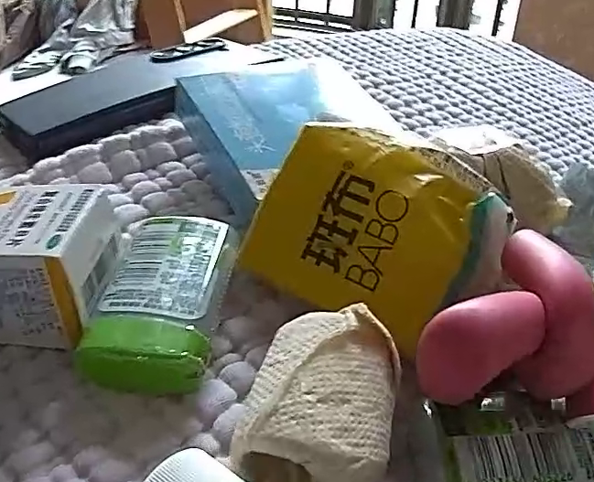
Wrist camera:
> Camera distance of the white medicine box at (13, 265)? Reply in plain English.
As far as I can tell, the white medicine box at (13, 265) is 139 millimeters from the camera.
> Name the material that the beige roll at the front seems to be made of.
Textured tissue paper
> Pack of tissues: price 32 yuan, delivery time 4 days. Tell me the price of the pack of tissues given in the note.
The pack of tissues is priced at 32 yuan.
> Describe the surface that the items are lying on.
A pale, puffy quilted cover
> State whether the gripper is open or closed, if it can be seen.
No gripper is clearly visible
